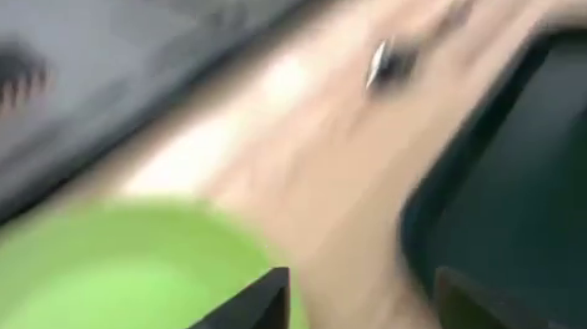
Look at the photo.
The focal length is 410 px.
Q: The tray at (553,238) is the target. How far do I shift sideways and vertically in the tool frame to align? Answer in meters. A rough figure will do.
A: 0.13 to the right; 0.05 down
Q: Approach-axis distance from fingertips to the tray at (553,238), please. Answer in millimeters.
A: 141
